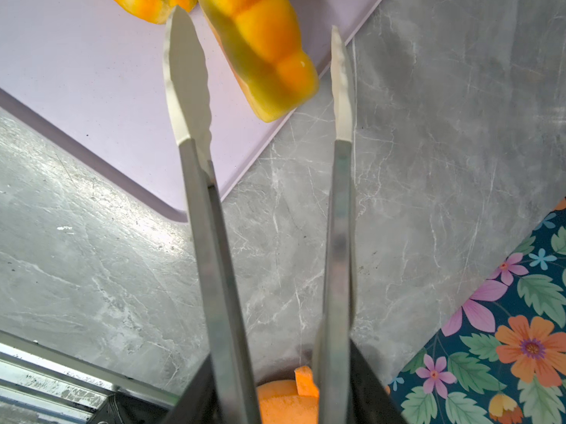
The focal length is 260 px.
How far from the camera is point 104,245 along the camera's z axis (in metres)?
0.256

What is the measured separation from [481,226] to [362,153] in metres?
0.219

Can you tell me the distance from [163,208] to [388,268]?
0.929 feet

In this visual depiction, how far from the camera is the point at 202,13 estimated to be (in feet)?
0.677

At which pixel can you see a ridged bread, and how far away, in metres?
[256,53], 0.161 metres

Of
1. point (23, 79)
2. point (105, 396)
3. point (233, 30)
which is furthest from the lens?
point (105, 396)

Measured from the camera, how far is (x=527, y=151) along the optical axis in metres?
0.336

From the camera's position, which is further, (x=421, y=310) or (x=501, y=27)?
(x=421, y=310)

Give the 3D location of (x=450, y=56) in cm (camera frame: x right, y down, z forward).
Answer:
(17.7, -15.5, 26.9)

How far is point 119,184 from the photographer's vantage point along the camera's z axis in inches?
9.15

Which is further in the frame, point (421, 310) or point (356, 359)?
point (421, 310)

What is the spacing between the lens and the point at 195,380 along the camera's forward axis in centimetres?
7.2

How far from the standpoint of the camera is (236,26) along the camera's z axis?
0.507 ft

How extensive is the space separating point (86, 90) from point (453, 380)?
0.605 m

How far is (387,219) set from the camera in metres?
0.321

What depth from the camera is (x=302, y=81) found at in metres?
0.174

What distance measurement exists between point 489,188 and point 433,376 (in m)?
0.317

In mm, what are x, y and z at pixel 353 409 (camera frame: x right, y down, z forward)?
(19, 50, 72)
